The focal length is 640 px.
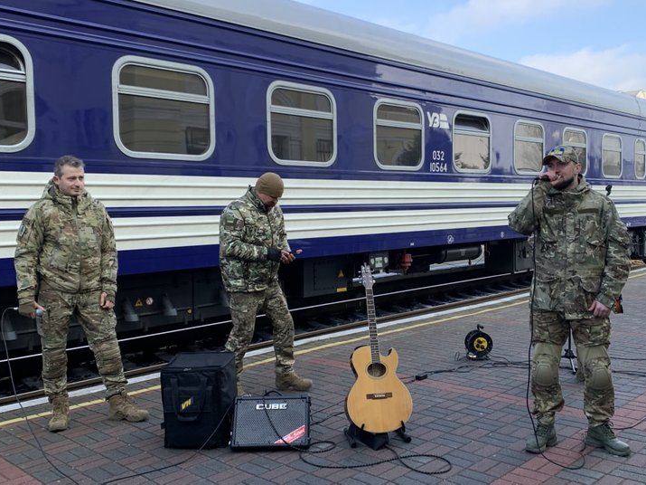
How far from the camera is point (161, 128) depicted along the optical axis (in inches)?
229

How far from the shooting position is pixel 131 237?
5.66 m

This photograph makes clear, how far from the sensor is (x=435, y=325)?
778cm

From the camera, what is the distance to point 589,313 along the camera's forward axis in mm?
3739

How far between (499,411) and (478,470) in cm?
107

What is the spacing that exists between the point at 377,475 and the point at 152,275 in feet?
11.1

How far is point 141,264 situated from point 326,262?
2532 mm

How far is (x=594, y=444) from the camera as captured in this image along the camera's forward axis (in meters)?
3.82

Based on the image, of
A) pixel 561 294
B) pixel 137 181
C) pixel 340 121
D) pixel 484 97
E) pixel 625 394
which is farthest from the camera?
pixel 484 97

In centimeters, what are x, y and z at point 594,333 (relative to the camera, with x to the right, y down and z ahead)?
(163, 55, 377)

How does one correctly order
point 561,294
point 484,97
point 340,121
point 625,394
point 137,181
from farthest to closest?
point 484,97 > point 340,121 > point 137,181 > point 625,394 > point 561,294

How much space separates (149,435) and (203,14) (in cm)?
379

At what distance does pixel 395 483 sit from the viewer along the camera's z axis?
11.4ft

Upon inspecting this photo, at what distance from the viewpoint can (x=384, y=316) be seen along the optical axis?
27.5 ft

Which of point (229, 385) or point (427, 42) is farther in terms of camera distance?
point (427, 42)

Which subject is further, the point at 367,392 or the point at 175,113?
the point at 175,113

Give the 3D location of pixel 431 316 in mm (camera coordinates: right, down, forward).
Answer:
(1423, 965, 8340)

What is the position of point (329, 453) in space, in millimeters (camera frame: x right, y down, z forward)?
(40, 1292, 3930)

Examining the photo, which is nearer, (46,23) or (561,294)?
(561,294)

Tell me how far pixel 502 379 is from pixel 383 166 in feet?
10.5

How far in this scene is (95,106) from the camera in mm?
5438

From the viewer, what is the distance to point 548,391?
3866mm

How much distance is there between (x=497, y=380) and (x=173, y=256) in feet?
10.1
